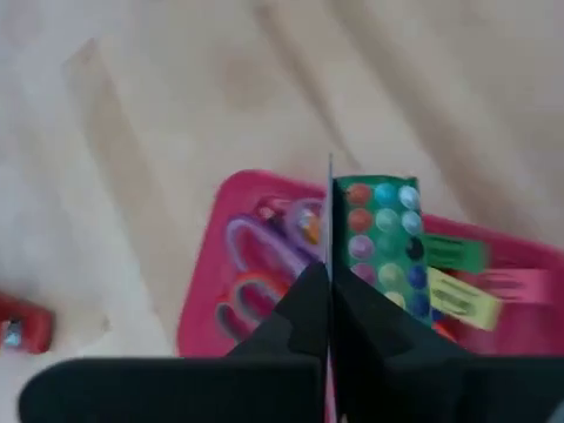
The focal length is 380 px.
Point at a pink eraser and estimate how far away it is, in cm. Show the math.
Location: (518, 286)
Edges: (503, 269), (503, 300)
Span in pixels = 300 - 269 = 31 px
Real span ≈ 1.7 cm
Depth = focal length * real span / span in pixels = 380 * 1.7 / 31 = 20.8 cm
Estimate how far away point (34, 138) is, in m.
0.365
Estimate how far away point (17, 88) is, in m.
0.380
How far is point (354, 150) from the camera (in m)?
0.263
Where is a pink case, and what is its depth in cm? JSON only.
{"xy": [537, 329], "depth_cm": 21.4}
